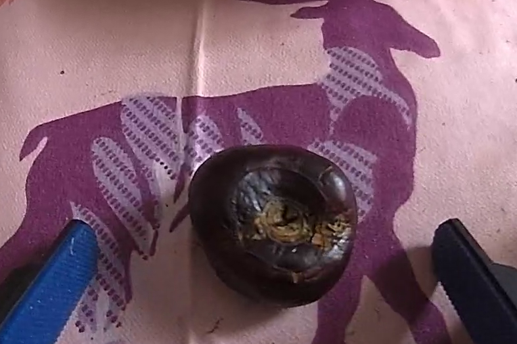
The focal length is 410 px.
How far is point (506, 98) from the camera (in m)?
0.141
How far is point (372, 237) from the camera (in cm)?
11.2
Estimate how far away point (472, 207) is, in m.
0.116
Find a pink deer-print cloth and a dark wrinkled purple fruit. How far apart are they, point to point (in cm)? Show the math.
Pink deer-print cloth: at (14, 68), depth: about 15.0 cm
Dark wrinkled purple fruit: at (274, 213), depth: about 9.8 cm
Gap across the image: about 11.8 cm
Depth gap = 15.0 - 9.8 = 5.2 cm
Distance = sqrt(gap across the image^2 + depth gap^2) = sqrt(11.8^2 + 5.2^2) = 12.9 cm
